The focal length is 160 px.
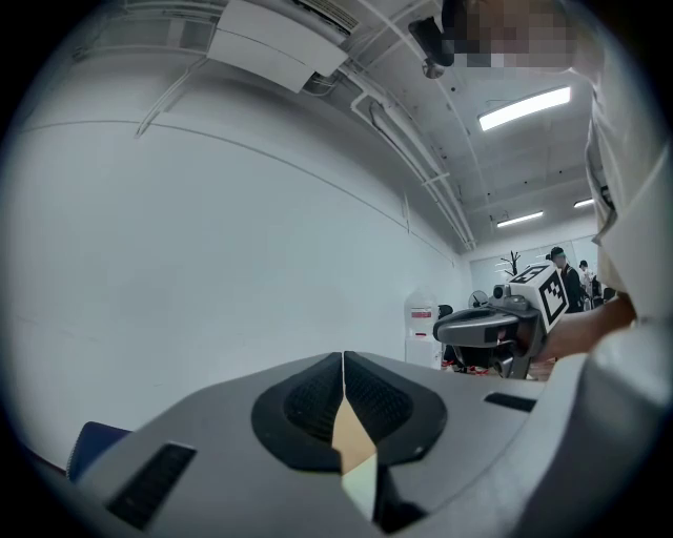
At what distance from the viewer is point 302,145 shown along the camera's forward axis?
1040 millimetres

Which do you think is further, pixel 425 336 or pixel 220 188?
pixel 425 336

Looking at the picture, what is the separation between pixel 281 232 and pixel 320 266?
0.310m

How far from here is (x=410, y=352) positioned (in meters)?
1.402

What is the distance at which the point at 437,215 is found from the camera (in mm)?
3128

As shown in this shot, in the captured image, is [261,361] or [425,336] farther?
[425,336]

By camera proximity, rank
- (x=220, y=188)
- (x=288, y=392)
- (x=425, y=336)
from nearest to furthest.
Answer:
(x=288, y=392), (x=220, y=188), (x=425, y=336)

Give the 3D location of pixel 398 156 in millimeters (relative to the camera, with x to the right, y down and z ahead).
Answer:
(1032, -2015, 2301)

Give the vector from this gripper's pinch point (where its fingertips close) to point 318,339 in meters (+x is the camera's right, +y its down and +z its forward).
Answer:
(-0.129, 0.353, 0.785)

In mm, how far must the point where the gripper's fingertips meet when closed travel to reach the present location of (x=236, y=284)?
742

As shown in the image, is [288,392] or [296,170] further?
[296,170]

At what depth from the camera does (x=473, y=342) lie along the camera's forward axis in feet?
0.485

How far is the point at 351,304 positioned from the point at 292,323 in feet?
1.471

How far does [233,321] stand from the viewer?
0.635 metres

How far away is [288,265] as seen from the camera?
0.856m

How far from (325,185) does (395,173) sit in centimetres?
155.7

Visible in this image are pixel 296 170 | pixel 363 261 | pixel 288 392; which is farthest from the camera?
pixel 363 261

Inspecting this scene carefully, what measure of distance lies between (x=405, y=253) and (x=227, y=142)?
74.53 inches

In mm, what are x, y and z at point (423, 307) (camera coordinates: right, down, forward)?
(830, 350, 1429)

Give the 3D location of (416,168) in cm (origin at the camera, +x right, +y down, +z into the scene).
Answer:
(94.7, -125.0, 160.5)

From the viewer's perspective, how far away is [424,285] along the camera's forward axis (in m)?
1.989

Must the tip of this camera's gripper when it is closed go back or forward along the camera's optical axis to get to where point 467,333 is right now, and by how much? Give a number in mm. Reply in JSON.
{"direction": "forward", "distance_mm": 45}

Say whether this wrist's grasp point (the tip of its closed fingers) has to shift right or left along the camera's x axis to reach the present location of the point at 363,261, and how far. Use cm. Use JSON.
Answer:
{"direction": "right", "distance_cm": 19.1}

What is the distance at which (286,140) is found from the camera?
3.130 ft

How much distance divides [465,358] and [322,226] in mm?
1017

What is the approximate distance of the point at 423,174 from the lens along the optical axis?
5.477 feet

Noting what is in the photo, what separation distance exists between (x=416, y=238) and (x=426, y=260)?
0.380 m
